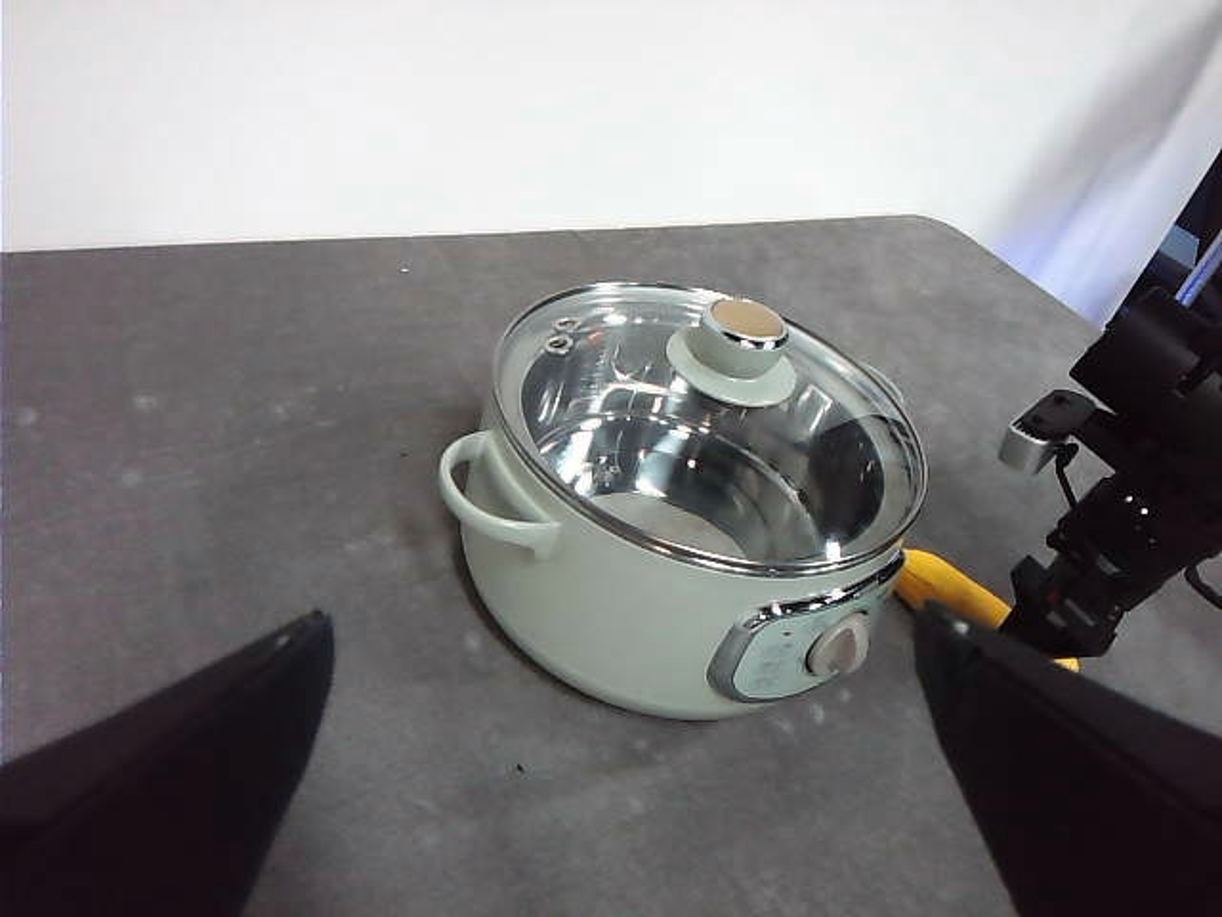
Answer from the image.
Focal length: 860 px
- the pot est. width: 22.1 centimetres.
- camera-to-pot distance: 40.2 centimetres.
